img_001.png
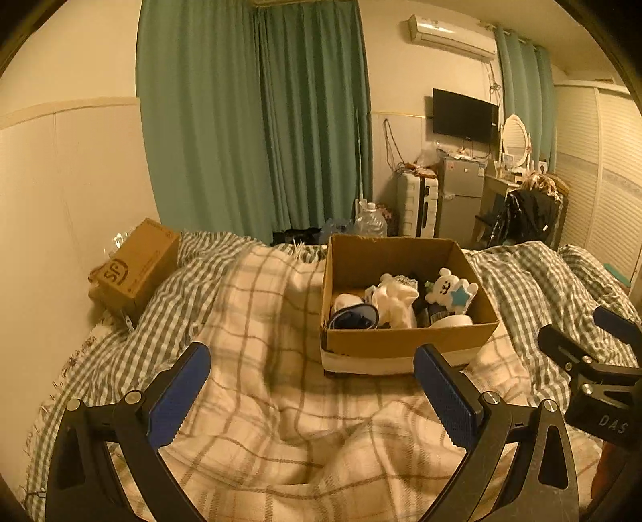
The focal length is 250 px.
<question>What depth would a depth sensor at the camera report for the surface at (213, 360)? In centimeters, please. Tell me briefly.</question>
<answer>Roughly 29.6 centimetres from the viewpoint.</answer>
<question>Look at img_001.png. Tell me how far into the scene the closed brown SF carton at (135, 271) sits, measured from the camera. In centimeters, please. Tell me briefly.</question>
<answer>I'd estimate 38.5 centimetres.</answer>
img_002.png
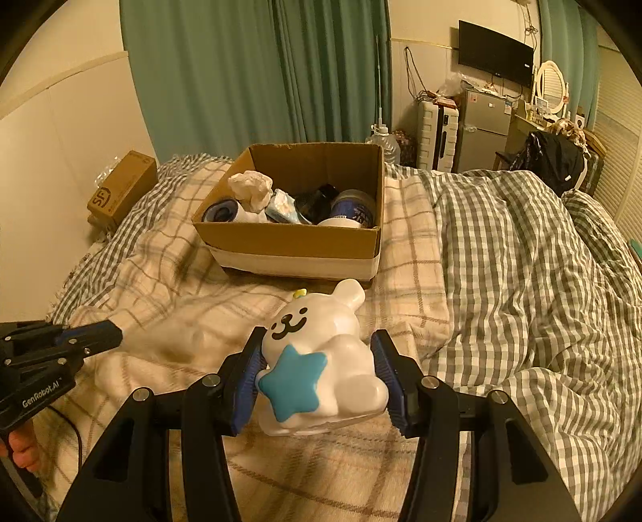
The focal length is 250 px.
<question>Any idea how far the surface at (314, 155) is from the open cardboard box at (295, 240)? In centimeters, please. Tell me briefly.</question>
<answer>About 18.2 centimetres, straight-line.</answer>
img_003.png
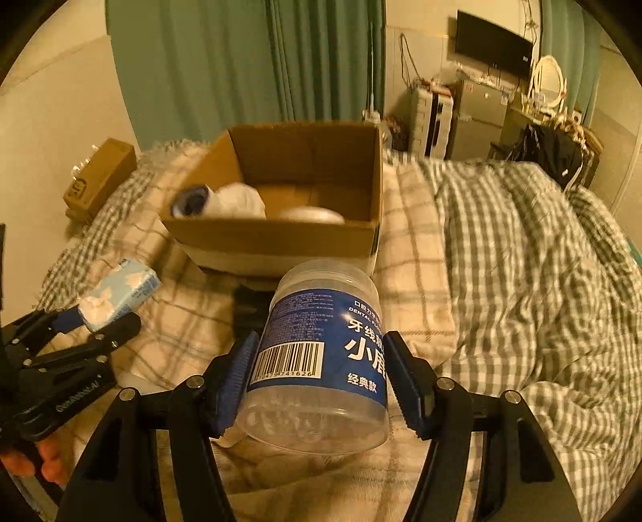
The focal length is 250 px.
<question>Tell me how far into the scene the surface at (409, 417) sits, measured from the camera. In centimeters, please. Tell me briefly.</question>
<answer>Estimated at 7.0 centimetres.</answer>
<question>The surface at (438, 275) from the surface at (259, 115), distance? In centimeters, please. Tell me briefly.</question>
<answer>Close to 182.7 centimetres.</answer>
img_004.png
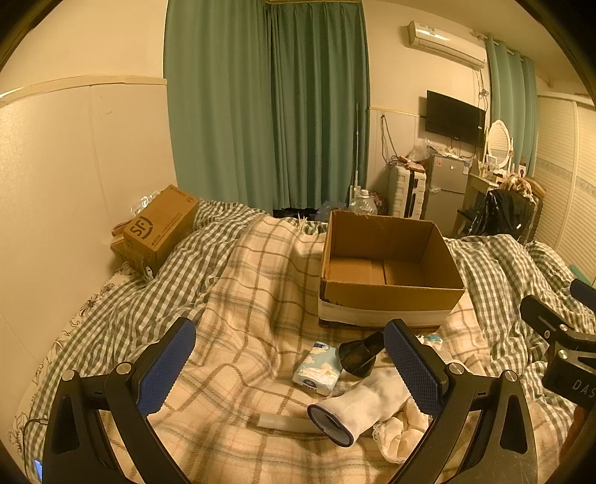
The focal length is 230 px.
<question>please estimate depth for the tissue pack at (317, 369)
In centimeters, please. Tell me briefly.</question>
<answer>Depth: 27.3 centimetres.</answer>
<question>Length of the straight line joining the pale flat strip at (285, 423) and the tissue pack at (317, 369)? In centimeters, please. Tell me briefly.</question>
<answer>8.8 centimetres or so.</answer>
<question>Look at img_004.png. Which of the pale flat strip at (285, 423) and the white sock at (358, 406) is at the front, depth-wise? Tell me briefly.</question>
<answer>The white sock sits closer.</answer>
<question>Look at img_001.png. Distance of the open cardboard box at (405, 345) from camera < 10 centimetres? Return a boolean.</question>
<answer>False</answer>
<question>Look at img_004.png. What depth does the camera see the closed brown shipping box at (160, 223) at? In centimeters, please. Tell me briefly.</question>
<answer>I'd estimate 47.8 centimetres.</answer>
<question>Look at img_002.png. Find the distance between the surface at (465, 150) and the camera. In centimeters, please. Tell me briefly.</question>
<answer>About 147.3 centimetres from the camera.</answer>
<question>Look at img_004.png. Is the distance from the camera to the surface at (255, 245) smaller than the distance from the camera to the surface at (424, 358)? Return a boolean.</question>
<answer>False</answer>
